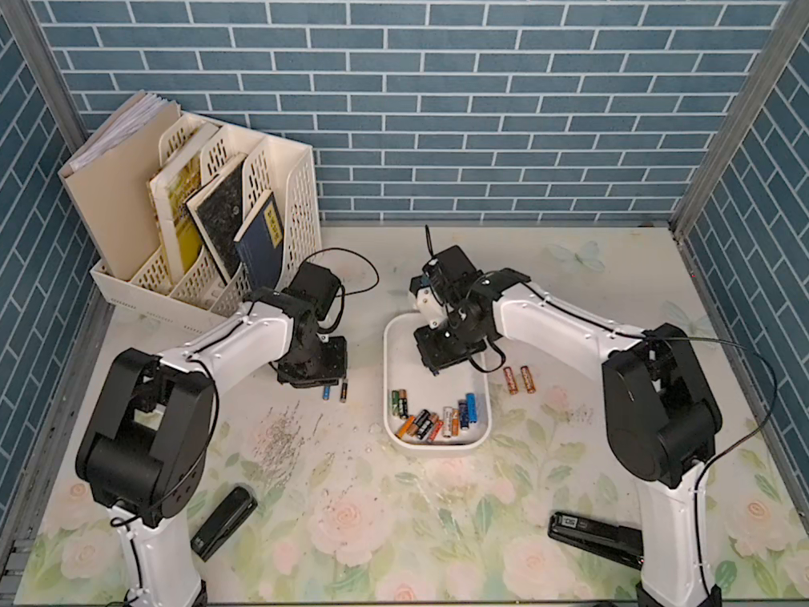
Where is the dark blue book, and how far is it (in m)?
(263, 239), 1.042 m
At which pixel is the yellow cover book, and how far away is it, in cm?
(179, 235), 99.6 cm
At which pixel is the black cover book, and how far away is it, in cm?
(216, 210), 99.3 cm
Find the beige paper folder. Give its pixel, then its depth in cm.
(108, 174), 90.6 cm
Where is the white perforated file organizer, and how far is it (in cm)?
(235, 205), 101.9 cm
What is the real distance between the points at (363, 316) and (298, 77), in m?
0.431
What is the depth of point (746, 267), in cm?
106.7
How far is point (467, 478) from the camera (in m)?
0.893
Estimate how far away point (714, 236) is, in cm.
117.4
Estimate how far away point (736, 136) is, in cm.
108.9
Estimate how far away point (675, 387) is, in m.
0.589
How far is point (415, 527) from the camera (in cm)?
84.9
